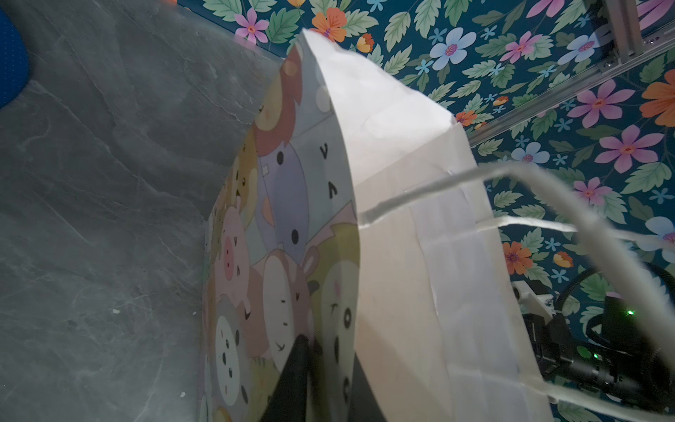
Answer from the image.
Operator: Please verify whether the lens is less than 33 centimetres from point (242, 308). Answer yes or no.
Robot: Yes.
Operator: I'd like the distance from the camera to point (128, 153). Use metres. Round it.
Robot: 0.27 metres.
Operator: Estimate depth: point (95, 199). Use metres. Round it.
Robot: 0.25 metres.
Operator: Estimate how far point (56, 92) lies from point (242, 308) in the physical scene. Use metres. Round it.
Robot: 0.32 metres.
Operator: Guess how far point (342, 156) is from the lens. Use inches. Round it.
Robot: 3 inches.
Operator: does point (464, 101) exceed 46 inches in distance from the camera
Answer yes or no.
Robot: No.
